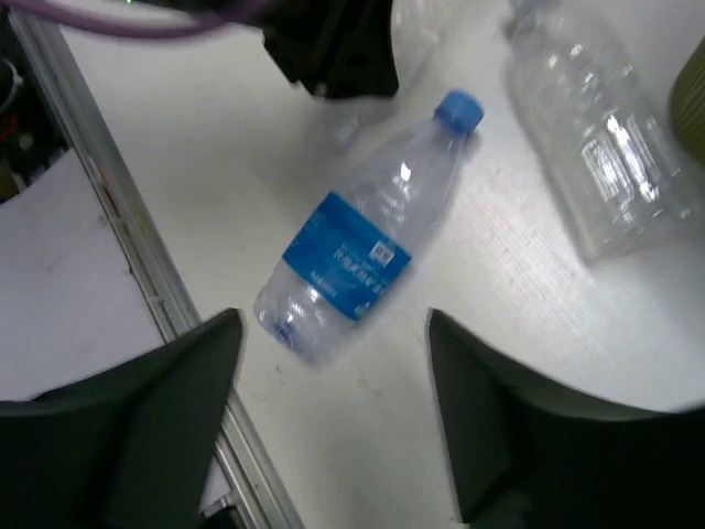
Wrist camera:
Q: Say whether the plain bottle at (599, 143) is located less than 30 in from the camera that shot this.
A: Yes.
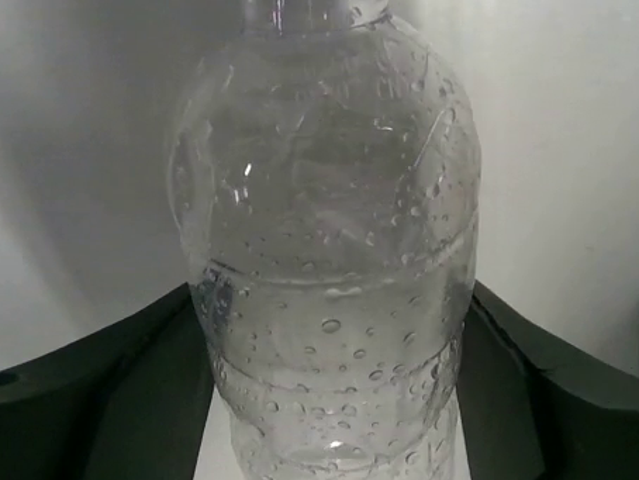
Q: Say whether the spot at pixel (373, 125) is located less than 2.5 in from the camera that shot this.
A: No.
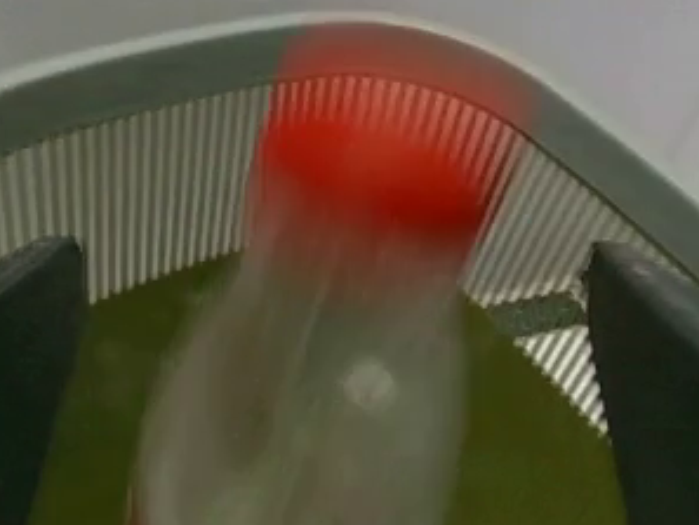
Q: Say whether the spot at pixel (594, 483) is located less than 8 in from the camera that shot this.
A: No.
